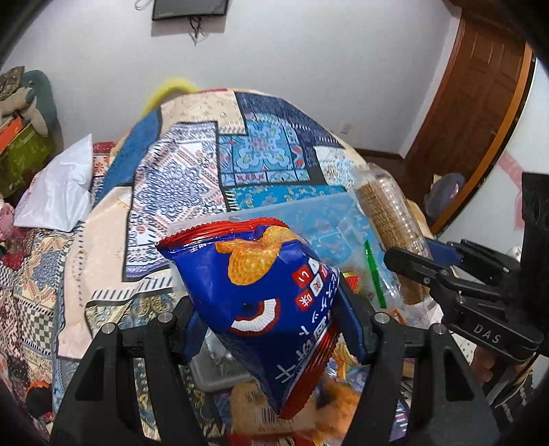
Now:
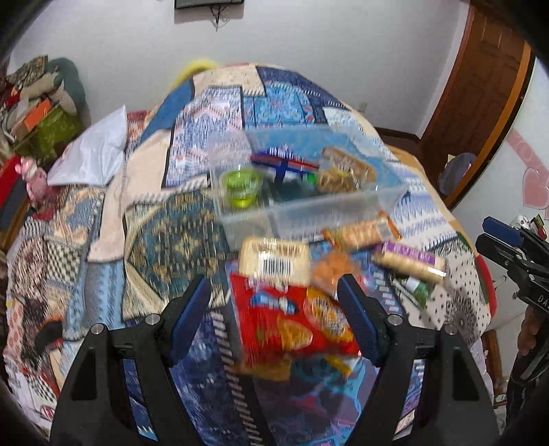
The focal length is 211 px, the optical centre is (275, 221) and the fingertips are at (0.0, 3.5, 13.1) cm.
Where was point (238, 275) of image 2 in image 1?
[237, 434]
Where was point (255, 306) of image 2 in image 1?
out of view
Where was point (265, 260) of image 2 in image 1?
[264, 410]
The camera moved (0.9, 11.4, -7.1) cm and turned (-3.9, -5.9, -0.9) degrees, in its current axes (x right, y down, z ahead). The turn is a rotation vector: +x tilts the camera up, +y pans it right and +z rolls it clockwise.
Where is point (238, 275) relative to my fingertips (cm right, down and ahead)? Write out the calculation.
Same point in image 1: (237, 434)
Lens distortion: too large to triangulate
Estimated depth: about 17.7 cm
Right of the camera: about -3.2 cm
Down from the camera: about 4.7 cm
From the fingertips = (right, down, depth) - fingertips = (-3.2, 4.7, 17.7) - (0.0, 3.5, 13.1) = (-3.2, 1.2, 4.6) cm
Would closing now pinch that exact spot? no
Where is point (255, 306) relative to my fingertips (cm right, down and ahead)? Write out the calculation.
Same point in image 1: out of view, so can't triangulate
Estimated depth: about 14.5 cm
Right of the camera: about -1.5 cm
Down from the camera: about 6.2 cm
From the fingertips = (right, down, depth) - fingertips = (-1.5, 6.2, 14.5) - (0.0, 3.5, 13.1) = (-1.5, 2.7, 1.4) cm
Would closing now pinch that exact spot? no
